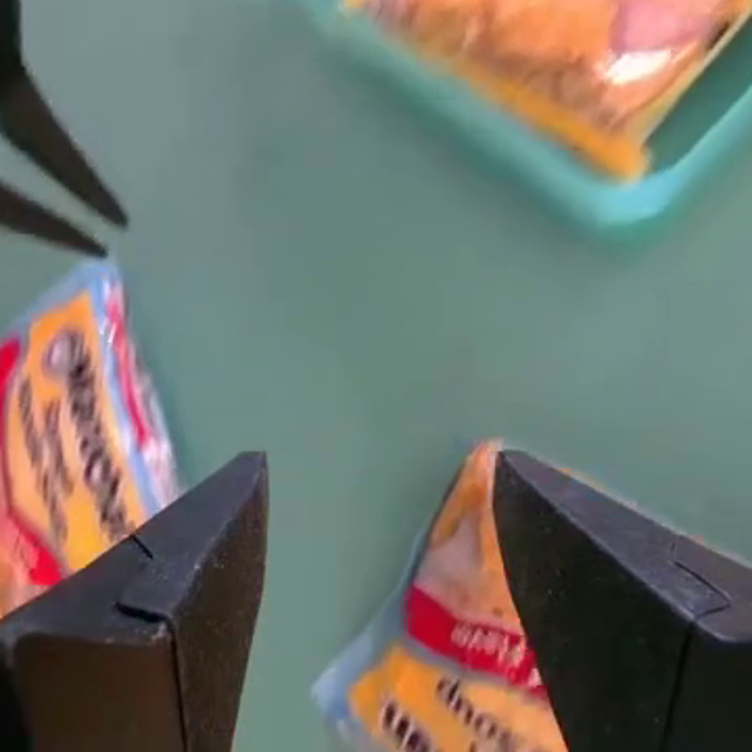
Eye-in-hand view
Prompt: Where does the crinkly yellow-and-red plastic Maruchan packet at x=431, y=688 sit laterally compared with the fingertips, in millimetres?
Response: Right: 19 mm

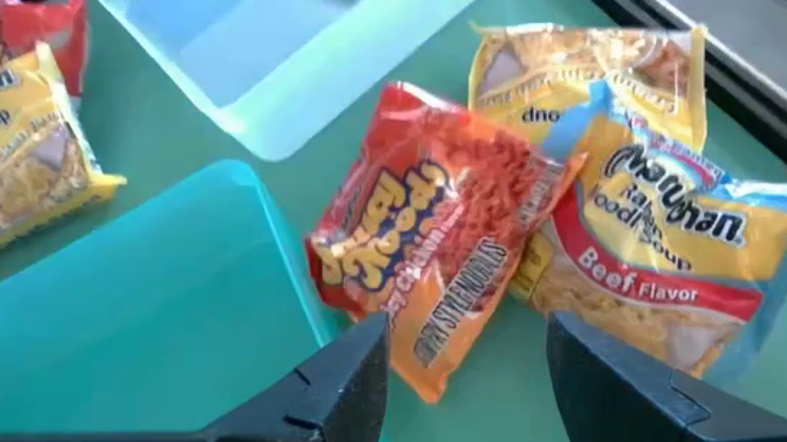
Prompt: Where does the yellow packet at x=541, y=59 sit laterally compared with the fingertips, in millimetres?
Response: Right: 55 mm

